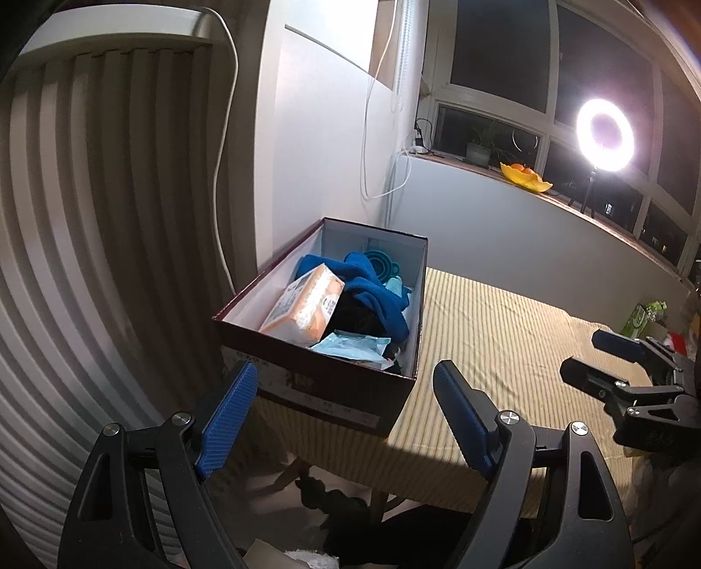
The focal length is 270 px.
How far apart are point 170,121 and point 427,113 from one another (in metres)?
1.46

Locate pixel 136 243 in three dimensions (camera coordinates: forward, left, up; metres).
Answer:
(0.264, 0.264, 0.061)

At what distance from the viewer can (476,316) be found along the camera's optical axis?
1.468ft

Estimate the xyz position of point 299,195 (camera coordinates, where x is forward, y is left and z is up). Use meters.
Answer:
(0.362, 0.065, 0.135)

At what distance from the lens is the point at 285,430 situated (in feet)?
0.96

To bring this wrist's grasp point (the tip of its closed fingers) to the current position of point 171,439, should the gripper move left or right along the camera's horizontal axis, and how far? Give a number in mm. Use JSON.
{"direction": "left", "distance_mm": 52}

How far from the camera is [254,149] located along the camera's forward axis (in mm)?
235

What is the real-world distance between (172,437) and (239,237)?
273 mm

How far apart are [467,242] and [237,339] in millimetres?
865

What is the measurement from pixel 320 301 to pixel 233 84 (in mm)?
248

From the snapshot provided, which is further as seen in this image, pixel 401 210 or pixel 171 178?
pixel 401 210

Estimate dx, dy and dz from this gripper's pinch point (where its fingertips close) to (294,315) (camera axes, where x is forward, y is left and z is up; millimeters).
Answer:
(133, 50, 10)

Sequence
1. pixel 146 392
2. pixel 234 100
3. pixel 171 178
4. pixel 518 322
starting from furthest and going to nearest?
pixel 518 322
pixel 146 392
pixel 171 178
pixel 234 100

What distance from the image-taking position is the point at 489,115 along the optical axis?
112.3cm

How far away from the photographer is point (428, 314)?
0.45 m

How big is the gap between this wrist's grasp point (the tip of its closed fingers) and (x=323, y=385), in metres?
0.10

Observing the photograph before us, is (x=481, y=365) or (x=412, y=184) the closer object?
(x=481, y=365)

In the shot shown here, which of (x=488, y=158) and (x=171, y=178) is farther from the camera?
(x=488, y=158)

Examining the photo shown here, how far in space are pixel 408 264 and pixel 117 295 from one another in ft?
1.62

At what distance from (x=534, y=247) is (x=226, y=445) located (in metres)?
1.01

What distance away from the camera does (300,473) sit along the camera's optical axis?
61.2 centimetres

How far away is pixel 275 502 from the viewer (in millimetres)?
613

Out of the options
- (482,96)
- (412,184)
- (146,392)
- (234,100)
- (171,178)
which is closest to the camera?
(234,100)

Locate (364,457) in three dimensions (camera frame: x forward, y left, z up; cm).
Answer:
(25.8, -2.2, -18.4)

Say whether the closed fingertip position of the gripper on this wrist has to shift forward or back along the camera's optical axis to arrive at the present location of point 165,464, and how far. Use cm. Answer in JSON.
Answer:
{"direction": "back", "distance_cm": 8.0}

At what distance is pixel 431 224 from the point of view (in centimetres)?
89.9

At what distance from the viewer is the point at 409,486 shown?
25.1 centimetres
